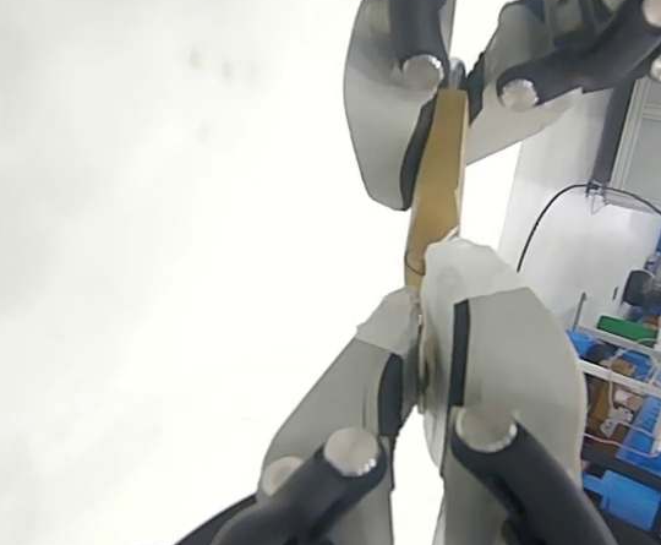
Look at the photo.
Query: depth from camera for the padlock located at <443, 163>
I need it in inches. Return JSON.
Result: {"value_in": 5.2}
Query: depth from camera for point <131, 305>
I need it in inches. Return JSON.
Result: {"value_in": 10.3}
Query: depth from camera for point <347, 323>
I need it in inches. Return JSON.
Result: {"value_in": 15.4}
Query: depth from camera for point <265, 434>
I need it in inches. Return JSON.
Result: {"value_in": 14.2}
Query: depth from camera for point <99, 169>
I need it in inches. Return JSON.
Result: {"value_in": 9.1}
Query: depth from camera for point <47, 431>
I need it in inches. Return JSON.
Result: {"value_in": 9.8}
Query: How far is point <185, 319> from me, looking through this camera? I need it in inches. Return JSON.
Result: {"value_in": 11.2}
